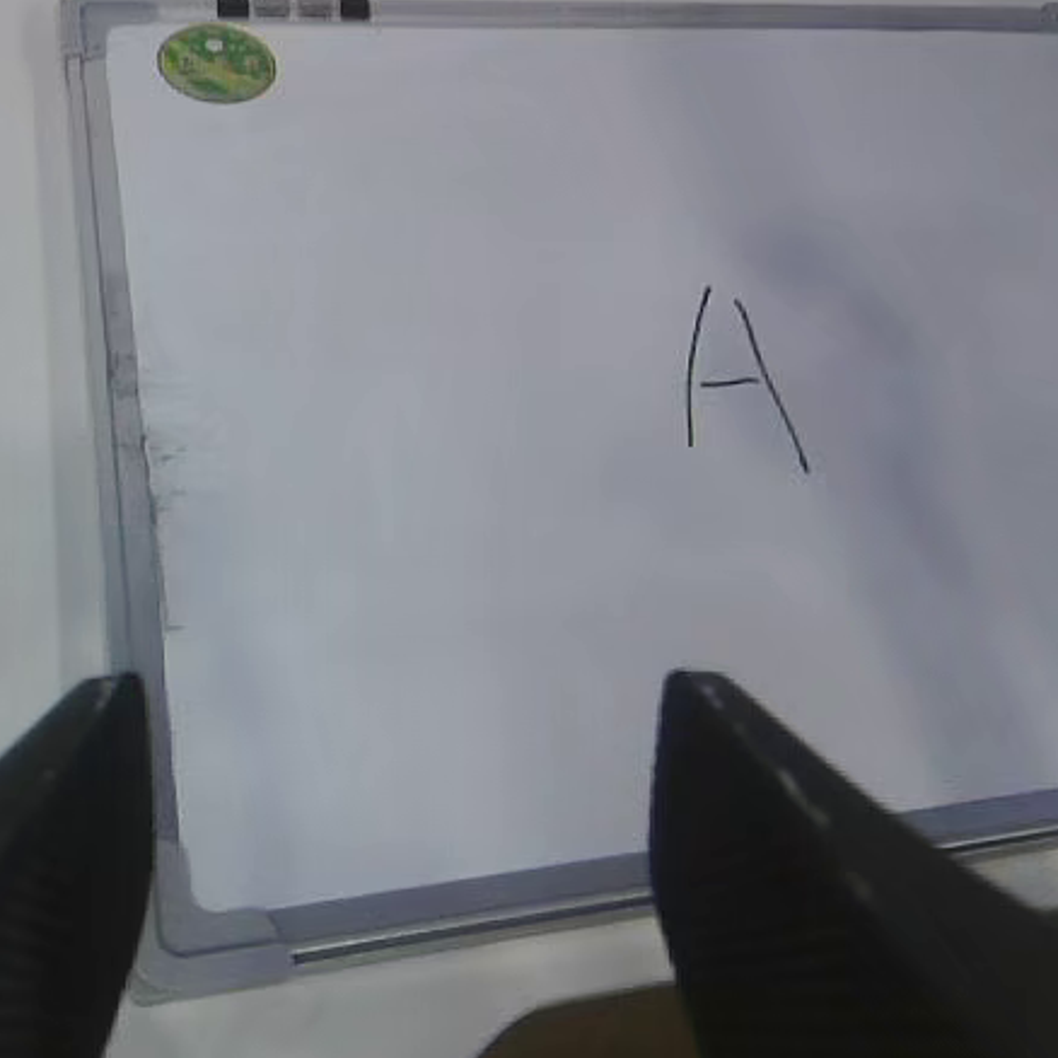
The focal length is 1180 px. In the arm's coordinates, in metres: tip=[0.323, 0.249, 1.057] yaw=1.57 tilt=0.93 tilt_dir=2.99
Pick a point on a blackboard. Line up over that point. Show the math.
Blackboard: pixel (105, 387)
Spot straight below the gripper: (206, 1023)
Gap right in the picture ≈ -0.057 m
Gap up in the picture ≈ 0.216 m
Picture right, in the arm's axes = (cos(yaw), sin(yaw)) = (cos(1.57), sin(1.57)) = (0.001, 1.000)
Picture up, in the arm's axes = (-sin(yaw), cos(yaw)) = (-1.000, 0.001)
Move = gap right × picture right + gap up × picture up = -0.057 × (0.001, 1.000) + 0.216 × (-1.000, 0.001) = (-0.216, -0.057) m
New position = tip + move = (0.323, 0.249) + (-0.216, -0.057) = (0.107, 0.192) m
Distance to move = √((-0.216)² + (-0.057)²) = 0.223 m
Lined up already (within 0.02 m)? 0.223 ≥ 0.02, so no
